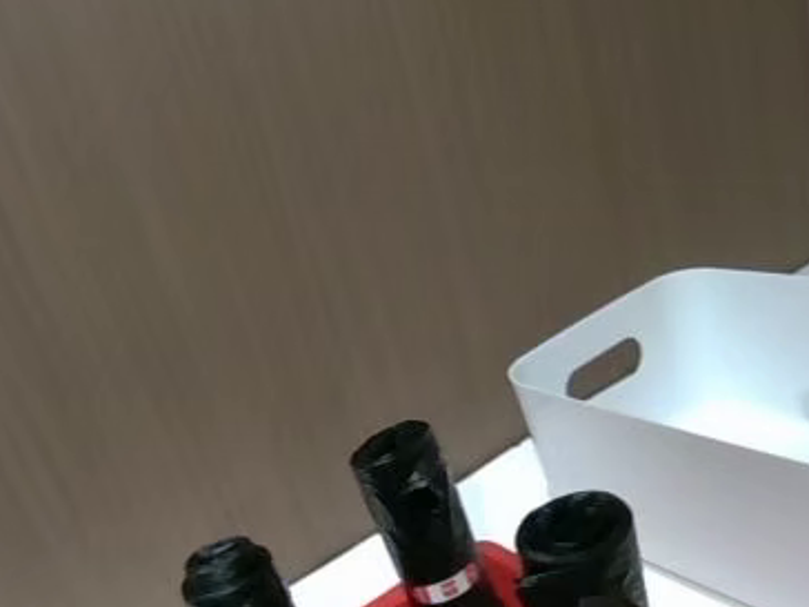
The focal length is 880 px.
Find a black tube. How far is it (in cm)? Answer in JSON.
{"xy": [401, 474], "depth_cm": 40.0}
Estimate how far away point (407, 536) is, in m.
0.41
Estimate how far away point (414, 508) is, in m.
0.40
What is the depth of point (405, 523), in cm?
40.5
